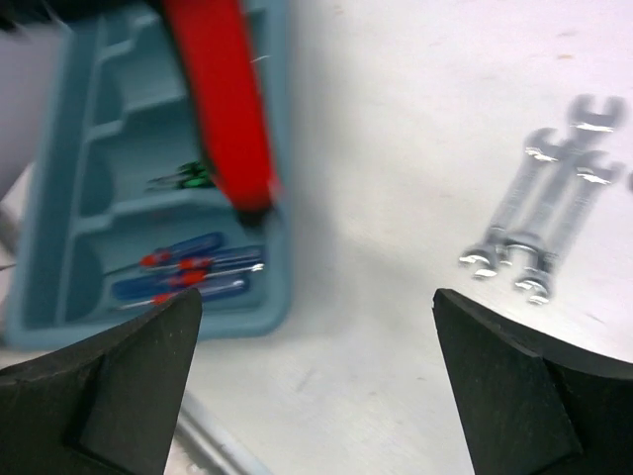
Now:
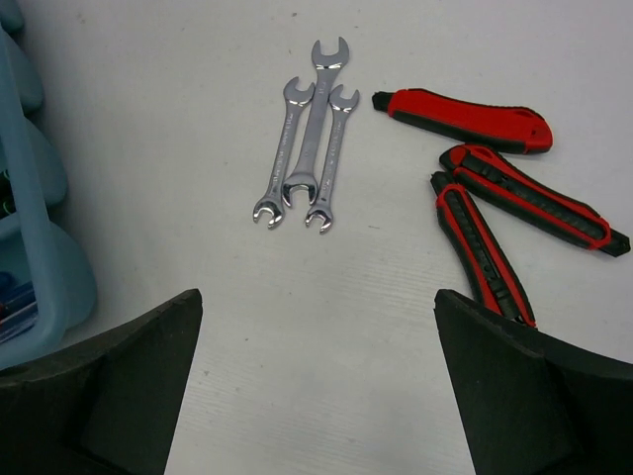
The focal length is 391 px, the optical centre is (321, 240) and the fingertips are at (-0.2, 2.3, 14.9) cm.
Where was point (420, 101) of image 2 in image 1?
out of view
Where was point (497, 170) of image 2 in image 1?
out of view
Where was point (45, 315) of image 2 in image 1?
[272, 305]
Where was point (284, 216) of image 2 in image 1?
[497, 272]
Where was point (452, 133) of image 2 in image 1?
out of view
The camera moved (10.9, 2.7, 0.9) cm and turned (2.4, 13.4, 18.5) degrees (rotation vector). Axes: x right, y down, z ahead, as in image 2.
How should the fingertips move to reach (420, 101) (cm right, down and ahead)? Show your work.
Match in image 1: out of view, so can't triangulate
Depth by eye ~ 35.2 cm
Right of the camera = (x - centre x) * depth / focal length = (420 - 321) * 35.2 / 391 = 8.9 cm
Down from the camera = (y - centre y) * depth / focal length = (101 - 240) * 35.2 / 391 = -12.5 cm
Offset = (right, down, depth) - fingertips = (8.9, -12.5, 35.2) - (-0.2, 2.3, 14.9) = (9.1, -14.8, 20.3) cm
Would closing now pinch that exact spot? no
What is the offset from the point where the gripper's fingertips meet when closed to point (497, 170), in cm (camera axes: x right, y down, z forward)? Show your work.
Match in image 1: out of view, so can't triangulate
Depth by eye ~ 32.2 cm
Right of the camera = (x - centre x) * depth / focal length = (497 - 321) * 32.2 / 391 = 14.5 cm
Down from the camera = (y - centre y) * depth / focal length = (170 - 240) * 32.2 / 391 = -5.8 cm
Offset = (right, down, depth) - fingertips = (14.5, -5.8, 32.2) - (-0.2, 2.3, 14.9) = (14.7, -8.1, 17.3) cm
Would closing now pinch that exact spot? no
